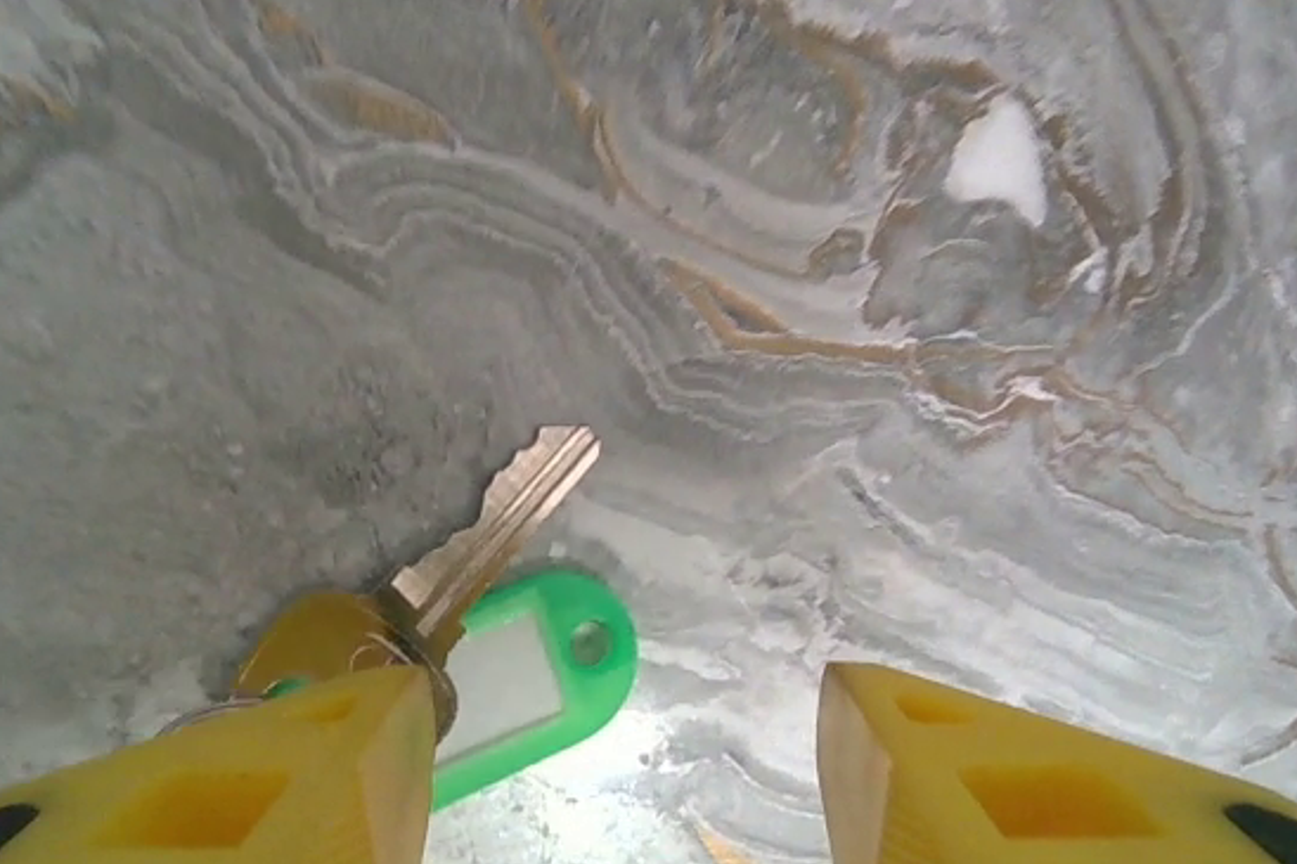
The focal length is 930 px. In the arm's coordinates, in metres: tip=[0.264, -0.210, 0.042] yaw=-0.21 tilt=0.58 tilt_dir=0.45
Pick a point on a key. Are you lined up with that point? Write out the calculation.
Key: at (512, 514)
Where the gripper would land: (529, 630)
Offset right in the image ≈ -0.001 m
Offset up in the image ≈ 0.015 m
Image right, in the arm's axes = (cos(yaw), sin(yaw)) = (cos(-0.21), sin(-0.21)) = (0.978, -0.208)
Image up, in the arm's axes = (-sin(yaw), cos(yaw)) = (0.208, 0.978)
Move = offset right × image right + offset up × image up = -0.001 × (0.978, -0.208) + 0.015 × (0.208, 0.978) = (0.002, 0.015) m
Target = tip + move = (0.264, -0.210) + (0.002, 0.015) = (0.266, -0.195) m
Length of the move = √(0.002² + 0.015²) = 0.015 m
Lined up (within 0.02 m)? 0.015 < 0.02, so yes
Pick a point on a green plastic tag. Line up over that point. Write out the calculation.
Green plastic tag: at (528, 663)
Where the gripper would land: (529, 630)
Offset right in the image ≈ 0.000 m
Offset up in the image ≈ -0.004 m
Image right, in the arm's axes = (cos(yaw), sin(yaw)) = (cos(-0.21), sin(-0.21)) = (0.978, -0.208)
Image up, in the arm's axes = (-sin(yaw), cos(yaw)) = (0.208, 0.978)
Move = offset right × image right + offset up × image up = 0.000 × (0.978, -0.208) + (-0.004) × (0.208, 0.978) = (-0.001, -0.004) m
Target = tip + move = (0.264, -0.210) + (-0.001, -0.004) = (0.263, -0.214) m
Length of the move = √((-0.001)² + (-0.004)²) = 0.004 m
Already lined up (within 0.02 m)? 0.004 < 0.02, so yes
